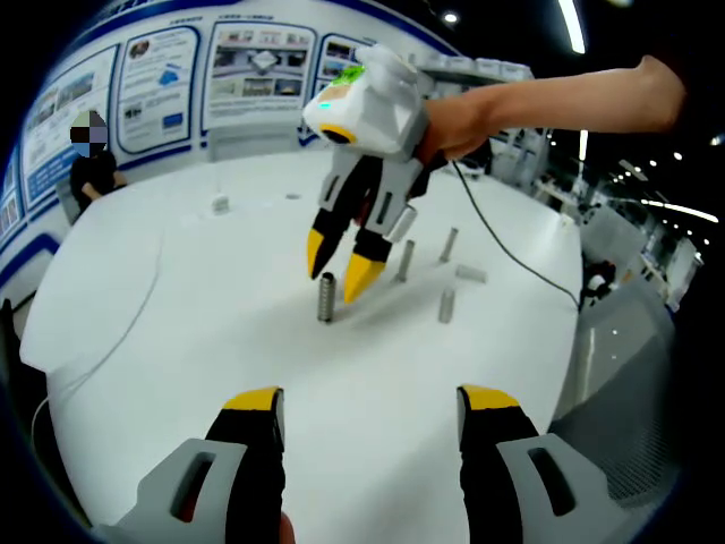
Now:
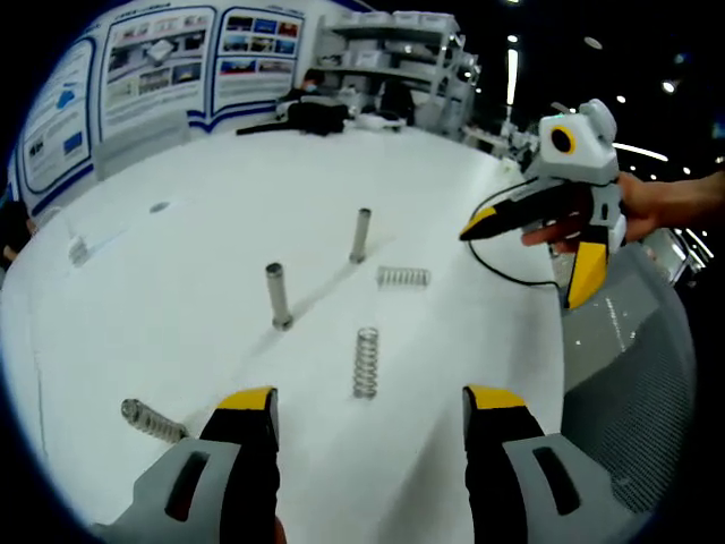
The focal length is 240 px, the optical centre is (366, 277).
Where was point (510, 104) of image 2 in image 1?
[582, 160]
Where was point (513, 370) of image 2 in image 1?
[533, 339]
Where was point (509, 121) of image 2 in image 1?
[580, 178]
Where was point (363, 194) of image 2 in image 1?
[448, 224]
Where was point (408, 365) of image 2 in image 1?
[469, 314]
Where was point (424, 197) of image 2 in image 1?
[491, 234]
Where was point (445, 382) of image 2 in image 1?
[489, 329]
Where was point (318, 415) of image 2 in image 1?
[419, 322]
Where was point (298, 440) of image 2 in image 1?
[406, 331]
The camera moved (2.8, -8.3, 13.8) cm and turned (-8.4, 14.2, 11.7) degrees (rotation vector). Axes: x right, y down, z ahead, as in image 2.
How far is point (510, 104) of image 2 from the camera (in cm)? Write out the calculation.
In image 1: (582, 160)
Lens distortion: too large to triangulate
Depth ≈ 356.8 cm
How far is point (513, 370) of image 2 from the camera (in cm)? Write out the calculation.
In image 1: (533, 339)
Lens distortion: too large to triangulate
Depth ≈ 17.7 cm
